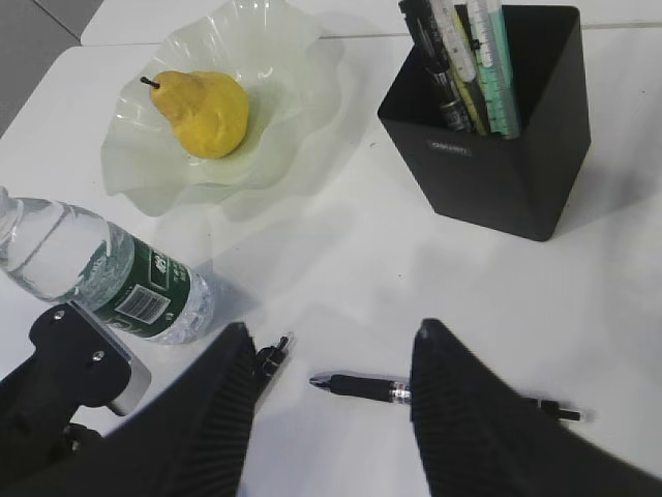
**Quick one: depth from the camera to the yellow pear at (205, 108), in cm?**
41.1

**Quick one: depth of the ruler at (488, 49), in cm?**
25.2

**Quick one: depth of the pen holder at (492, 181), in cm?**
24.9

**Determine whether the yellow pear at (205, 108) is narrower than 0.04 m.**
no

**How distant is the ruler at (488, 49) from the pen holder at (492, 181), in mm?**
65

